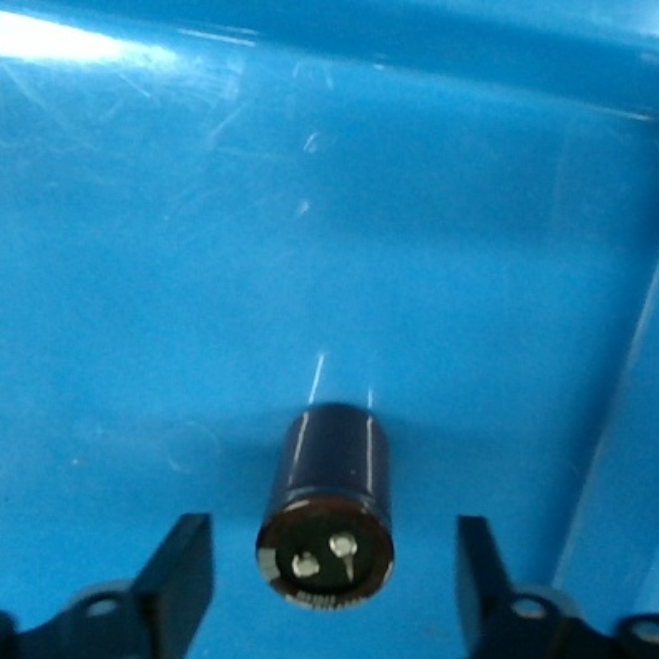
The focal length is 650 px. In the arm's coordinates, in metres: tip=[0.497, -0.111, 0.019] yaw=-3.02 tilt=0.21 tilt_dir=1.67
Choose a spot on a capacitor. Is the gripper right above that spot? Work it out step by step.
Capacitor: pixel (324, 541)
Spot straight below the gripper: (337, 509)
Error right in the image ≈ 0.001 m
Error up in the image ≈ 0.024 m (measured in the arm's xy plane; from this camera angle, the point appears below the landing spot)
Image right, in the arm's axes = (cos(yaw), sin(yaw)) = (cos(-3.02), sin(-3.02)) = (-0.993, -0.121)
Image up, in the arm's axes = (-sin(yaw), cos(yaw)) = (0.121, -0.993)
Move = error right · image right + error up · image up = 0.001 · (-0.993, -0.121) + 0.024 · (0.121, -0.993) = (0.002, -0.024) m
New position = tip + move = (0.497, -0.111) + (0.002, -0.024) = (0.499, -0.135) m
Distance to move = √(0.002² + (-0.024)²) = 0.024 m
Lined up (within 0.02 m)? 0.024 ≥ 0.02, so no
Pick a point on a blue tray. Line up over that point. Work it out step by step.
Blue tray: pixel (185, 181)
Spot straight below the gripper: (337, 509)
Error right in the image ≈ -0.035 m
Error up in the image ≈ 0.096 m
Image right, in the arm's axes = (cos(yaw), sin(yaw)) = (cos(-3.02), sin(-3.02)) = (-0.993, -0.121)
Image up, in the arm's axes = (-sin(yaw), cos(yaw)) = (0.121, -0.993)
Move = error right · image right + error up · image up = -0.035 · (-0.993, -0.121) + 0.096 · (0.121, -0.993) = (0.046, -0.091) m
New position = tip + move = (0.497, -0.111) + (0.046, -0.091) = (0.543, -0.202) m
Distance to move = √(0.046² + (-0.091)²) = 0.102 m
Lined up already (within 0.02 m)? 0.102 ≥ 0.02, so no
